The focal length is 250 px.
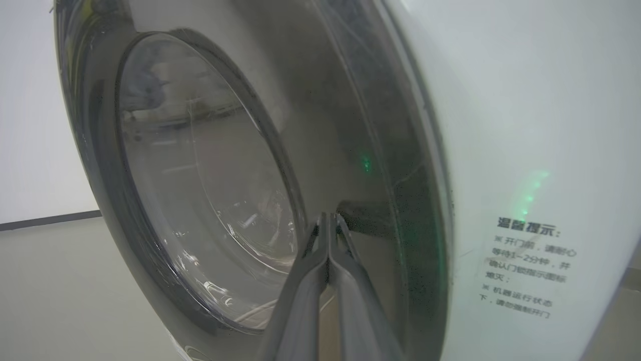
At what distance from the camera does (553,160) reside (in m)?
0.074

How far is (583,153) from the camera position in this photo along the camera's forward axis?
69 millimetres

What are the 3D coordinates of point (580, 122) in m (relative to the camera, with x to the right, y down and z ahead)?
(0.076, -0.017, 0.068)

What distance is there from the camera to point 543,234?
0.264ft

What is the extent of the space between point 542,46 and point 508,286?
3.22 inches

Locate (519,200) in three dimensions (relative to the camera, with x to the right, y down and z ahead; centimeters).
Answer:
(6.7, 0.7, 8.1)

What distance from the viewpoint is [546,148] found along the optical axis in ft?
0.243

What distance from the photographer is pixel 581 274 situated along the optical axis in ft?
0.254

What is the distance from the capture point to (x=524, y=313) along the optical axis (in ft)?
0.296

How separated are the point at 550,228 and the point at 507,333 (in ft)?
0.160

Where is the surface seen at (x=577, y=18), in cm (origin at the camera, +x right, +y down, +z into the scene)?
(6.9, -4.4, 6.1)

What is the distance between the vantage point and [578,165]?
0.232ft

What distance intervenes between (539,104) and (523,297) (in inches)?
2.72

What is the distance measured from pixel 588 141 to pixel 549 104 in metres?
0.015

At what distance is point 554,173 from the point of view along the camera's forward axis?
75 millimetres

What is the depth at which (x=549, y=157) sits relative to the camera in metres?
0.074

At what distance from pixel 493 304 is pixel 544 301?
0.055 feet

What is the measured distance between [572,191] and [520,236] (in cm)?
2.1
